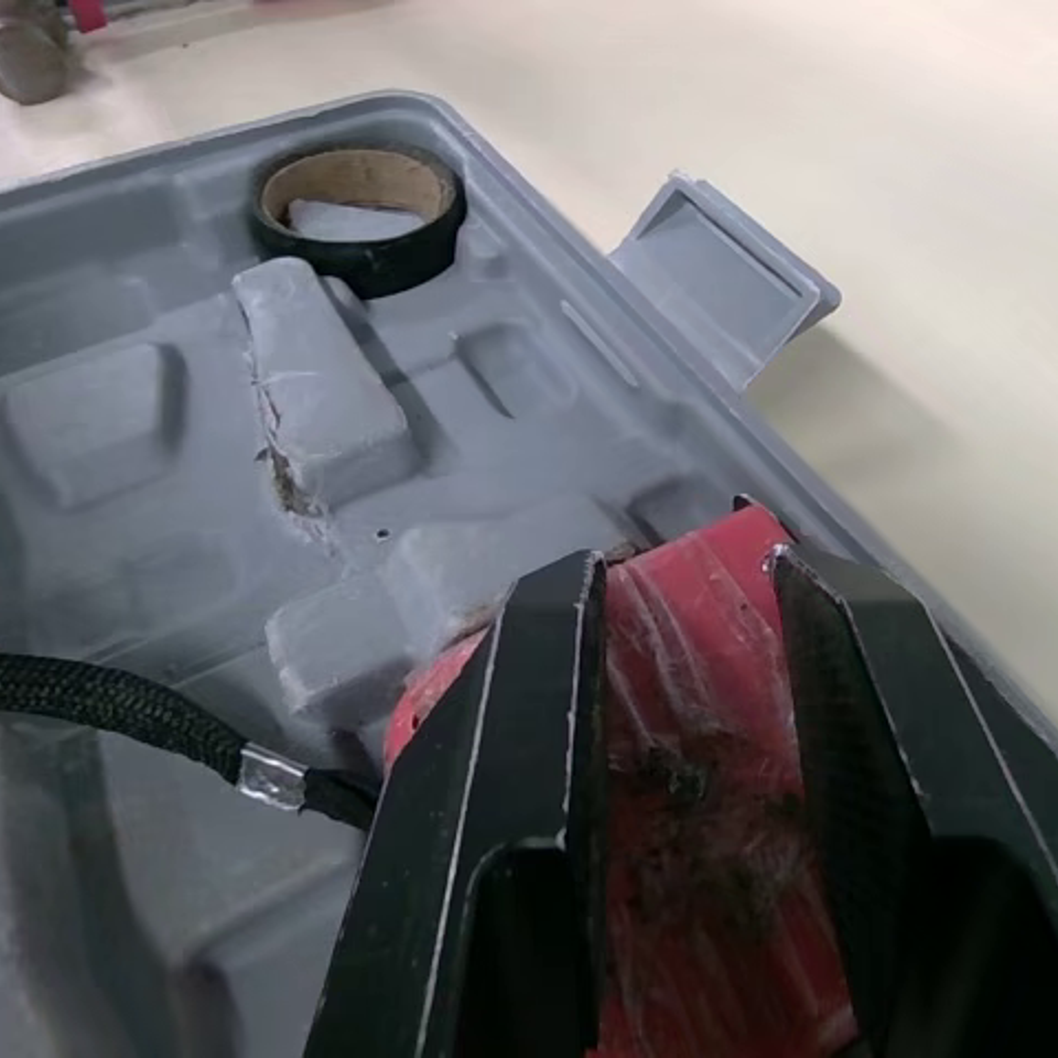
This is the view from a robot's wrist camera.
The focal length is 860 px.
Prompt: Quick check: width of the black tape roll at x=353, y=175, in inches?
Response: 1.5 inches

